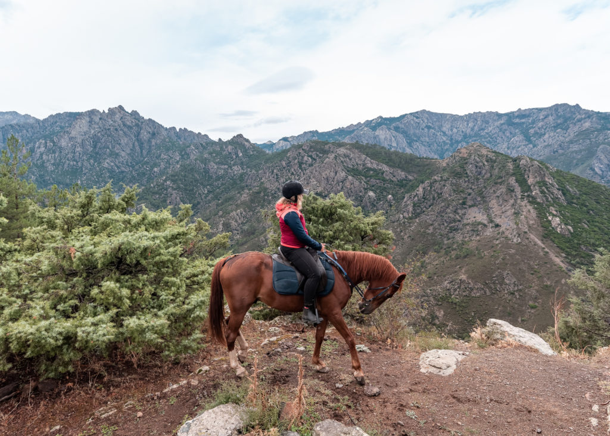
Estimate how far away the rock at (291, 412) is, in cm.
362.5
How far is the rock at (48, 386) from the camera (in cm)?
476.2
